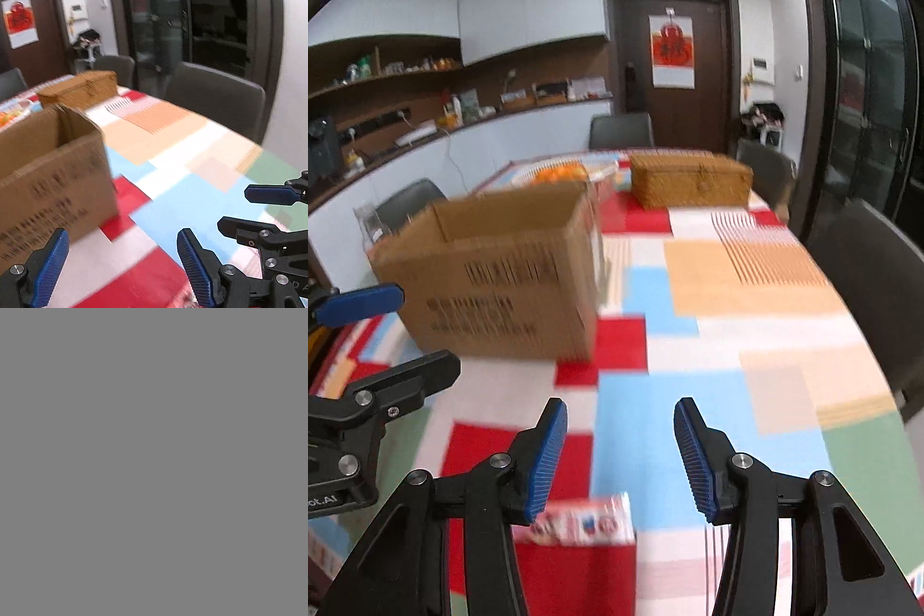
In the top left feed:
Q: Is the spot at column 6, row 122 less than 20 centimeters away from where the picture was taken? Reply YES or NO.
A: NO
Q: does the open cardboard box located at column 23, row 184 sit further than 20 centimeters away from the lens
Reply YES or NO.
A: NO
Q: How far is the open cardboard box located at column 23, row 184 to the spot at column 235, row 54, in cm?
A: 235.3 centimeters
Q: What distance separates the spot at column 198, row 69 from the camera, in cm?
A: 65.2 centimeters
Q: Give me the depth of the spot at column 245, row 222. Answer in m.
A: 0.117 meters
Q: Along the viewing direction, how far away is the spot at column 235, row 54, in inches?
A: 74.5 inches
